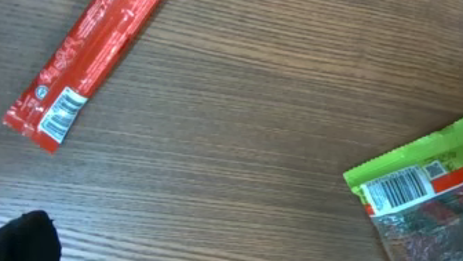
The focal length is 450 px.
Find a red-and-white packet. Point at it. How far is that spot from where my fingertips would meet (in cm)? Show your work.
Where the fingertips would meet: pixel (279, 235), depth: about 9.5 cm
Red-and-white packet: pixel (44, 109), depth: about 25.2 cm
Ahead = object depth - fingertip depth = 25.2 - 9.5 = 15.7 cm
Right of the fingertips: about -13.4 cm
Down from the fingertips: about -1.5 cm
Distance = sqrt(ahead^2 + right^2 + down^2) = sqrt(15.7^2 + (-13.4)^2 + (-1.5)^2) = 20.7 cm
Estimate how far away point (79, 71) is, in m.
0.25
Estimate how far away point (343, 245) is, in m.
0.29
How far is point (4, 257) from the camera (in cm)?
7.8
